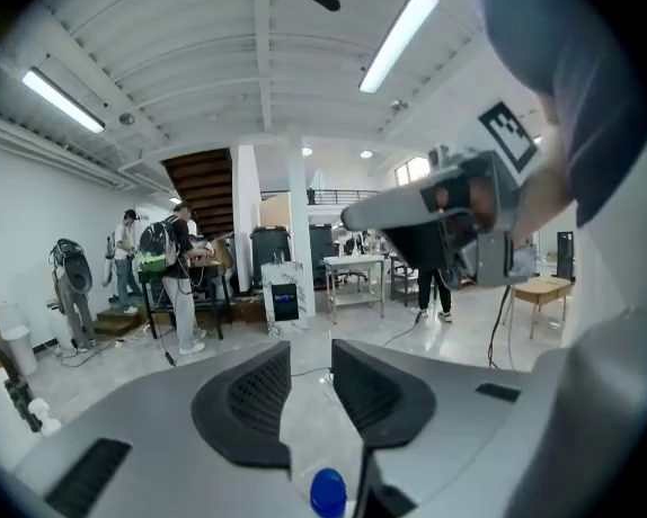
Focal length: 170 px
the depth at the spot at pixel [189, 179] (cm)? 246.9 centimeters from the camera.
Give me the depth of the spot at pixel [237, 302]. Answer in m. Close to 2.087 meters.
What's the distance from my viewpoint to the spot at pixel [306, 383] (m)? Depth: 1.068 meters.
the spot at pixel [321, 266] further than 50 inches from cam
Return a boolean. True
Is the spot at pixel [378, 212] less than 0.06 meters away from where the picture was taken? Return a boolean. False
